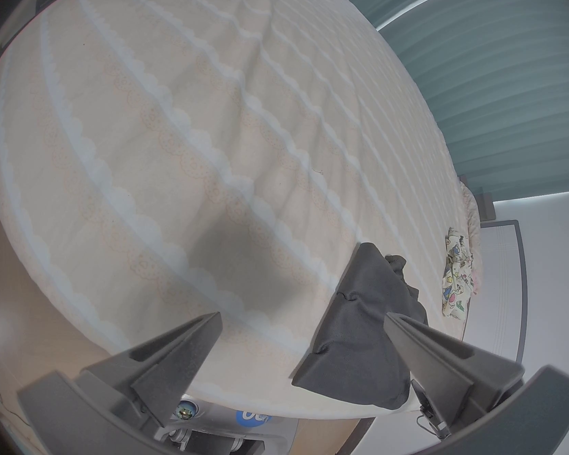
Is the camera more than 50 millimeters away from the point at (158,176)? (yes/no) Yes.
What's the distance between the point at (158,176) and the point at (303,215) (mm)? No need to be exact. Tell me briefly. Somewhere around 130 millimeters.
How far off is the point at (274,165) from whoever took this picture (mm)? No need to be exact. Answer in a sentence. I'd estimate 164 millimeters.
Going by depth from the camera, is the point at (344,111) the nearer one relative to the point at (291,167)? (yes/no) No.
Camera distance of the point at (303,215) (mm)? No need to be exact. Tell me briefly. Close to 176 millimeters.
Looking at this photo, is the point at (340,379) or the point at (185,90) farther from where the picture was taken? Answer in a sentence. It would be the point at (340,379).
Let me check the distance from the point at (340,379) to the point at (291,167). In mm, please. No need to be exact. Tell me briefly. ~243 millimeters
